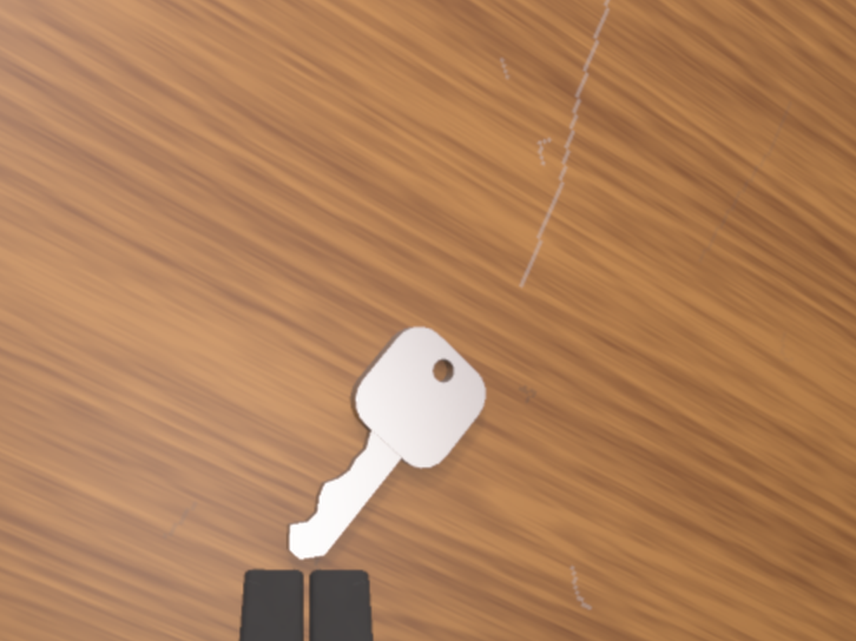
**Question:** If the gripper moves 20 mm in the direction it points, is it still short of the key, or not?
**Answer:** yes

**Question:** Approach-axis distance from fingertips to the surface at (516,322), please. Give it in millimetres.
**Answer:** approx. 57 mm

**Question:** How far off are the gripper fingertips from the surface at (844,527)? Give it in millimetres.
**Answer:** approx. 125 mm

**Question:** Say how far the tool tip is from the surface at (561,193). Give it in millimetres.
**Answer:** approx. 89 mm

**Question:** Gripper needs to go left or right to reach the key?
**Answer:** right

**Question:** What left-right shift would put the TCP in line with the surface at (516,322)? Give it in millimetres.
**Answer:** right by 36 mm

